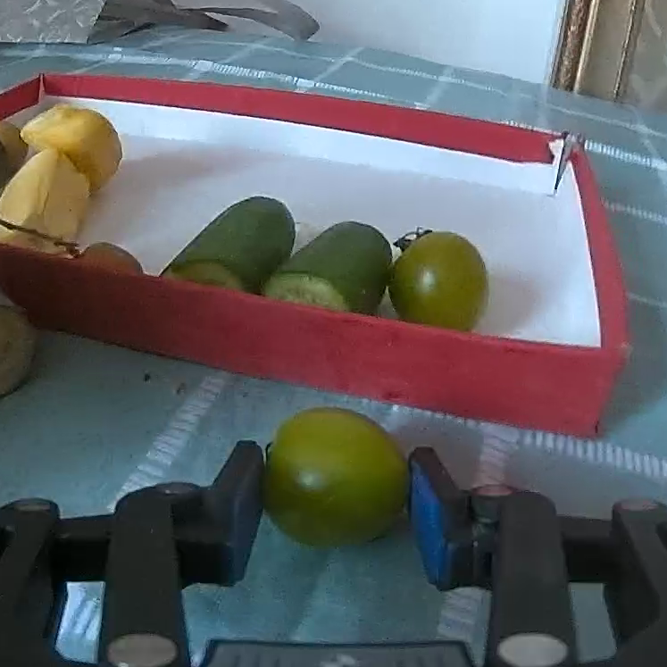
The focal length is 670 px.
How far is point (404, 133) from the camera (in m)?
0.345
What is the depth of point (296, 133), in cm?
35.5
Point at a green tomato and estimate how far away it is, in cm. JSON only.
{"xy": [438, 283], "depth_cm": 21.5}
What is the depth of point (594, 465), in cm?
19.1
